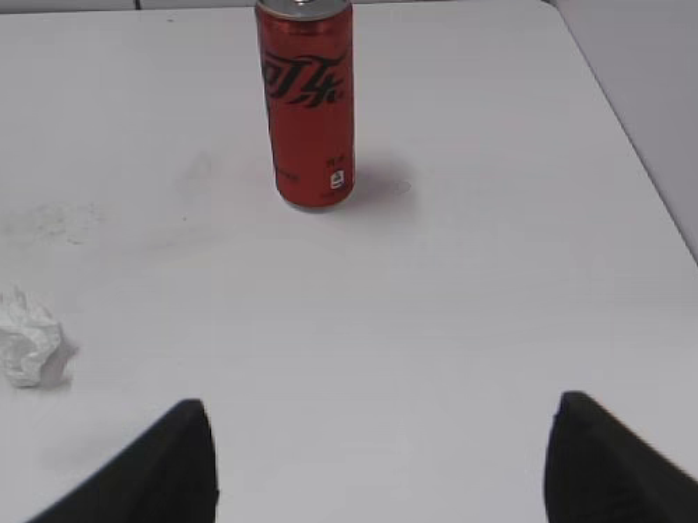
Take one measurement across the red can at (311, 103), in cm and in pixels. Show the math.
Actual size ≈ 5.4 cm
Edge pixels: (266, 105), (354, 103)
Size in the image = √((354 - 266)² + (105 - 103)²) = 88 px
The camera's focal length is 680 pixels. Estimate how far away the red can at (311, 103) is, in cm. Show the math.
Depth = focal length × actual size / size in the image = 680 × 5.4 / 88 = 41.7 cm
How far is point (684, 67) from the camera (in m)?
0.466
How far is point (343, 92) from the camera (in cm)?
41.3
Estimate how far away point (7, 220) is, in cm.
45.0
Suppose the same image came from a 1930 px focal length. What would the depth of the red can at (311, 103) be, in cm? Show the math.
Depth = focal length × actual size / size in the image = 1930 × 5.4 / 88 = 118.4 cm
